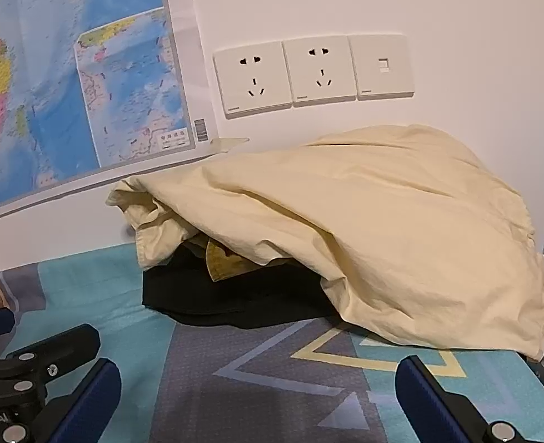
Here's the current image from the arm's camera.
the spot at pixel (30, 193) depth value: 41.9 centimetres.
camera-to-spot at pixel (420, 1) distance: 36.6 centimetres.
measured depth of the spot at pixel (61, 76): 36.4 centimetres.
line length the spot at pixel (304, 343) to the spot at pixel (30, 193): 43.6 centimetres.
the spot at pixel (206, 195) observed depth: 31.3 centimetres.
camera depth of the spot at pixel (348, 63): 39.5 centimetres.
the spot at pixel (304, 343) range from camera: 29.5 centimetres.
